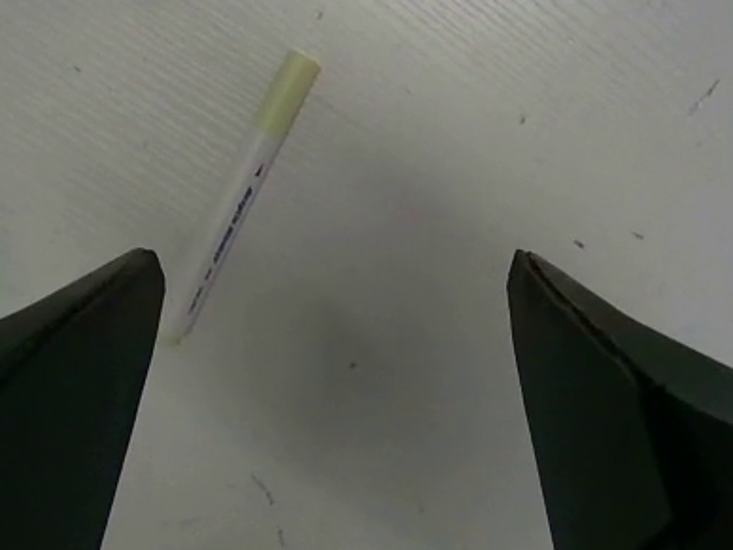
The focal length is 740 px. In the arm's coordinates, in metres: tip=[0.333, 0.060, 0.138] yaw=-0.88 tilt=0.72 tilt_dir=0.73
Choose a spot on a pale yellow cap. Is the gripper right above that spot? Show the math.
Pale yellow cap: at (295, 78)
Where the gripper would land: (361, 170)
Offset right in the picture ~ -0.024 m
Offset up in the picture ~ 0.034 m
Picture right, in the arm's axes = (cos(yaw), sin(yaw)) = (cos(-0.88), sin(-0.88)) = (0.637, -0.771)
Picture up, in the arm's axes = (-sin(yaw), cos(yaw)) = (0.771, 0.637)
Move = offset right * picture right + offset up * picture up = -0.024 * (0.637, -0.771) + 0.034 * (0.771, 0.637) = (0.011, 0.040) m
New position = tip + move = (0.333, 0.060) + (0.011, 0.040) = (0.344, 0.100) m
Length of the move = sqrt(0.011**2 + 0.040**2) = 0.041 m
Lined up (within 0.02 m)? 0.041 >= 0.02, so no
